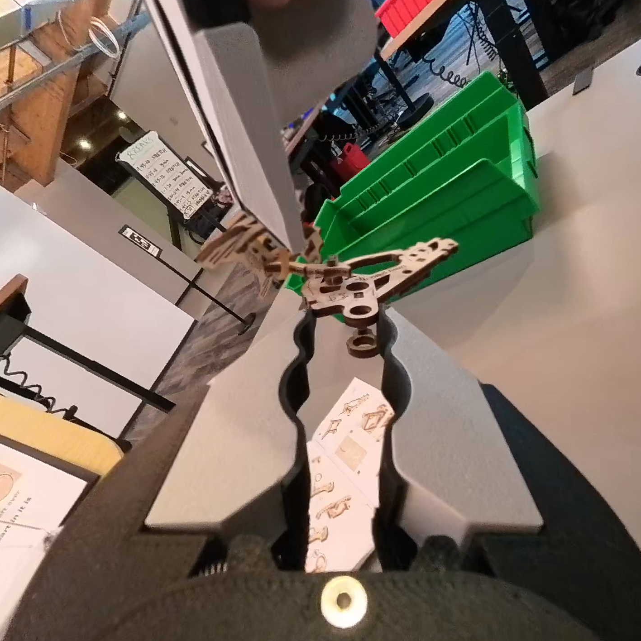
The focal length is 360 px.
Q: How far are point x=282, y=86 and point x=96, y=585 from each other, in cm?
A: 12.5 cm
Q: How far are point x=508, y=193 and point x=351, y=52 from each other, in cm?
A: 25.4 cm
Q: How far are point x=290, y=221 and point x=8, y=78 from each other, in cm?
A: 613.3 cm
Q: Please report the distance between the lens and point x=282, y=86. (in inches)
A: 4.5 in
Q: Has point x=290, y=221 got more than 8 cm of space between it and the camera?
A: yes
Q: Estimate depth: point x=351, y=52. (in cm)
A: 11.8 cm
